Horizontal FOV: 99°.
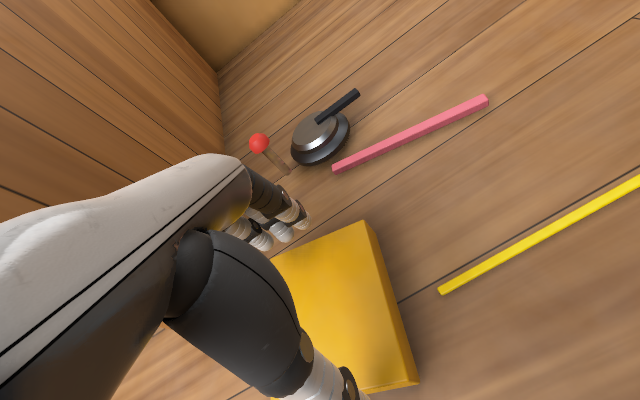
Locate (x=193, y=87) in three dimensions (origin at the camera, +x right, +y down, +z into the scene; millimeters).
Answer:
(-309, -275, 666)

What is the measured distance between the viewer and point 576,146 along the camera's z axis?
243mm

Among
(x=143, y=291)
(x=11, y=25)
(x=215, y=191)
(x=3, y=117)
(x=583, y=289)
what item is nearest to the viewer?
(x=143, y=291)

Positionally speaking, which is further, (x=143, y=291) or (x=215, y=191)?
(x=215, y=191)

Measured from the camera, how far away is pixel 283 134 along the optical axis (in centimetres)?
51.2

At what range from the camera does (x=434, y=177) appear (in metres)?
0.300

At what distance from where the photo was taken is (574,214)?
214 millimetres

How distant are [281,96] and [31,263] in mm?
593

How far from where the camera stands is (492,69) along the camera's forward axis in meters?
0.337

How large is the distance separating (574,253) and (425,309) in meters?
0.118

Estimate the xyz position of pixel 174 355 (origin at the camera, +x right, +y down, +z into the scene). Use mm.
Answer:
(-192, 205, 360)

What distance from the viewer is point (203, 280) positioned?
0.094 meters

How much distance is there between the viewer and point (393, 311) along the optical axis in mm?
227

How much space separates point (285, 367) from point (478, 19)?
50.5 centimetres

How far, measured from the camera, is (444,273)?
0.244 metres

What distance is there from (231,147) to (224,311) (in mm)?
548

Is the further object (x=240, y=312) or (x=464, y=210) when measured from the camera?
(x=464, y=210)

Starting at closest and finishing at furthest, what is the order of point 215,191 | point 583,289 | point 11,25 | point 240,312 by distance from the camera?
point 240,312, point 215,191, point 583,289, point 11,25

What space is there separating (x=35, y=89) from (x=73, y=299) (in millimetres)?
333

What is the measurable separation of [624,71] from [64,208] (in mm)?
417

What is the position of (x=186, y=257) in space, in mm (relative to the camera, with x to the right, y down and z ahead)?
(-45, 19, 92)

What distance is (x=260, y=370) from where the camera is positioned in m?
0.109

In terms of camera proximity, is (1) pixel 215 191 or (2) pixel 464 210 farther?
(2) pixel 464 210
